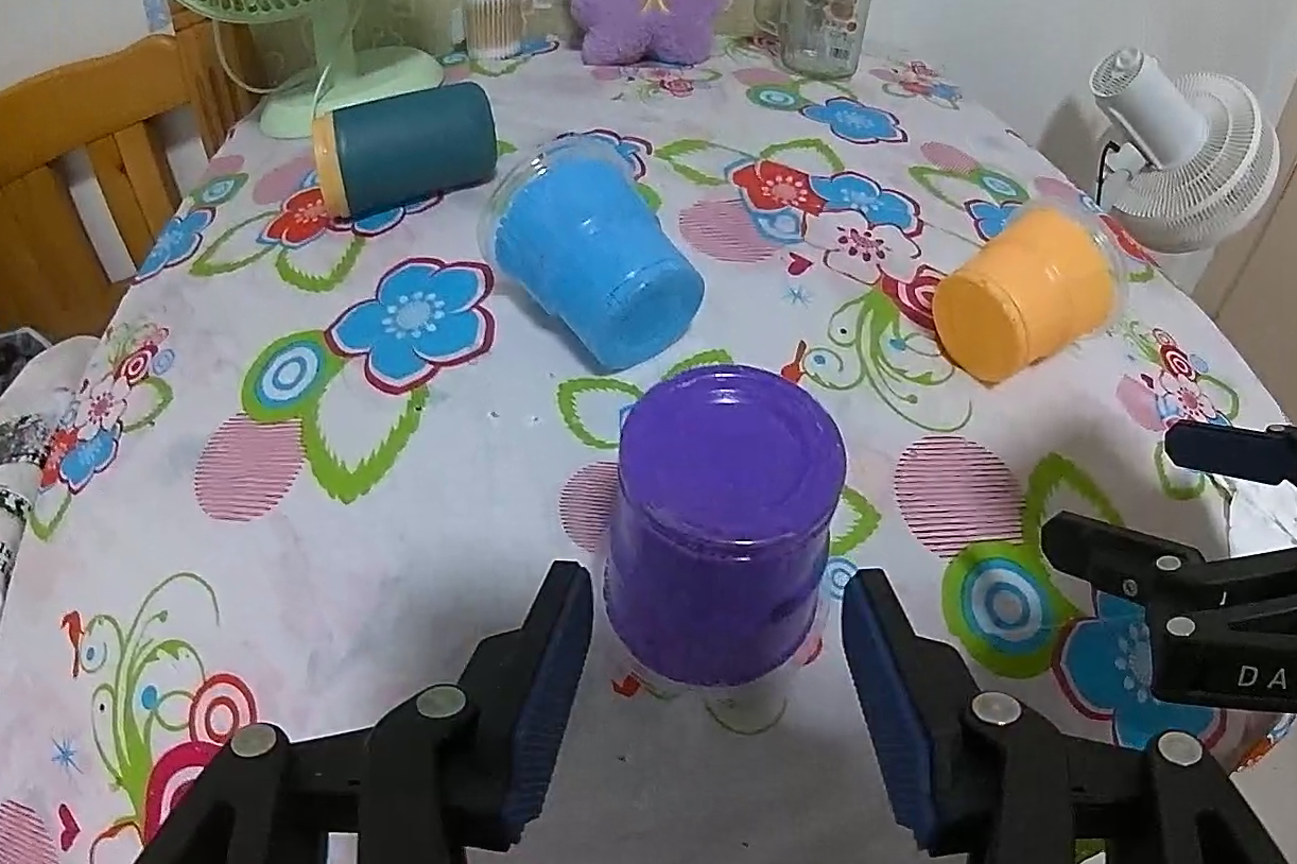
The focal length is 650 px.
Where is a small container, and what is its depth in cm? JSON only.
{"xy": [566, 226], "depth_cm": 24.5}
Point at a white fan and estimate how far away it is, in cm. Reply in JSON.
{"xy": [1196, 165], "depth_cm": 61.4}
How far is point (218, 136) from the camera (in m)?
0.480
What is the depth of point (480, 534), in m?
0.215
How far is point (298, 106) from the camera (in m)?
0.417
